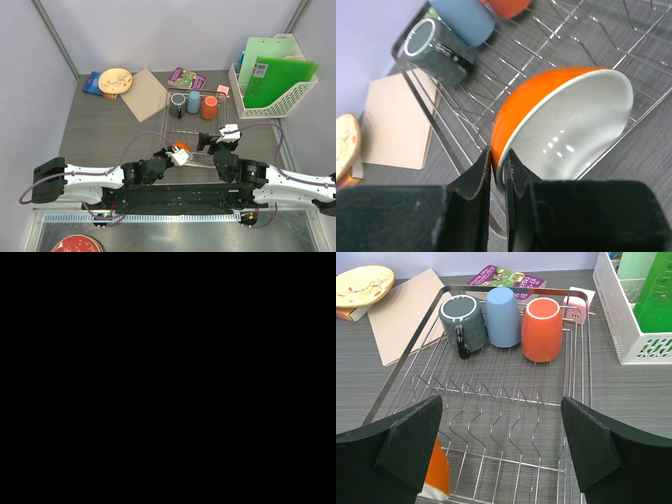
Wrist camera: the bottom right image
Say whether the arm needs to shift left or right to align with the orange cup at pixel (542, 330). right
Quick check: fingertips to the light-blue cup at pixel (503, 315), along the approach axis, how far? ~256 mm
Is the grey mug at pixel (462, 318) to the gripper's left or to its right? left
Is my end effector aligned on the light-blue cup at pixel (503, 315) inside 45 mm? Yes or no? no
